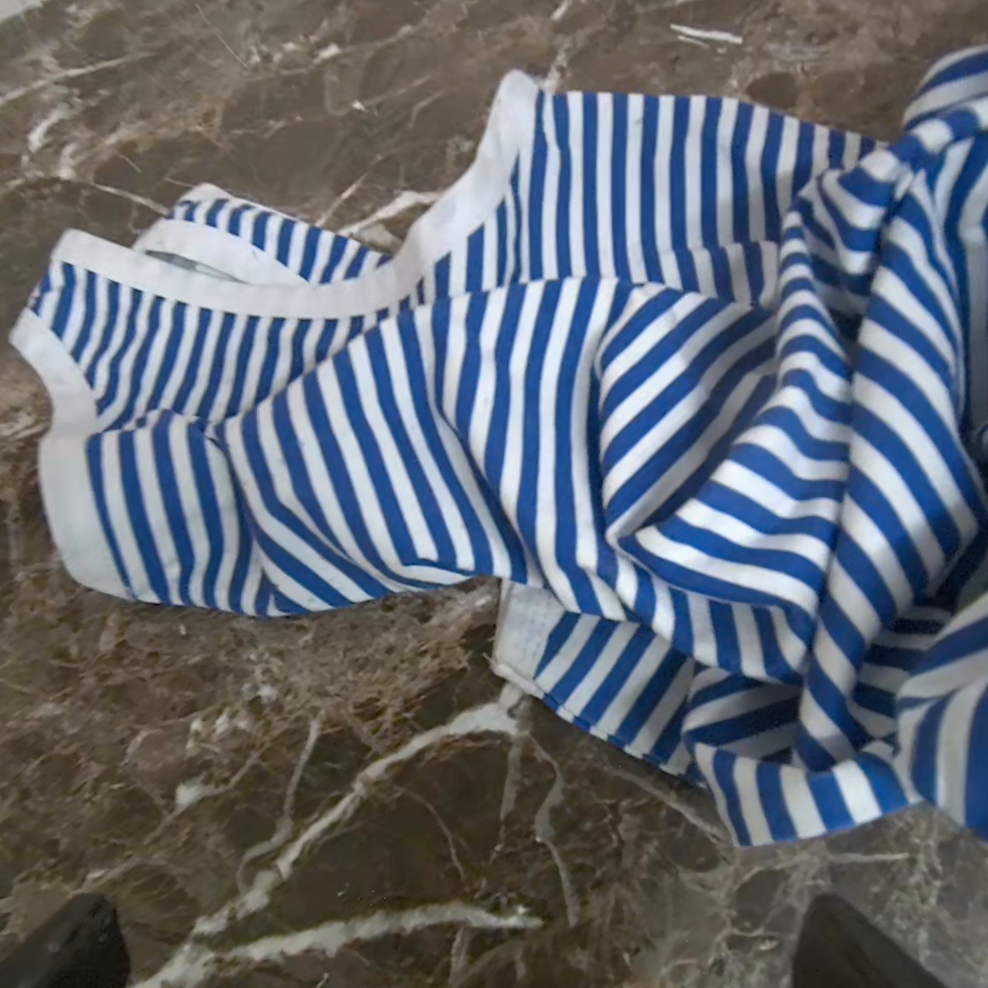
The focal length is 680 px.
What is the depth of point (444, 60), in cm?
26.3
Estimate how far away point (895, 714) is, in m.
0.128
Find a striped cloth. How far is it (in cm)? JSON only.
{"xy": [860, 431], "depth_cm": 13.7}
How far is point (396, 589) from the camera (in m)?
0.194
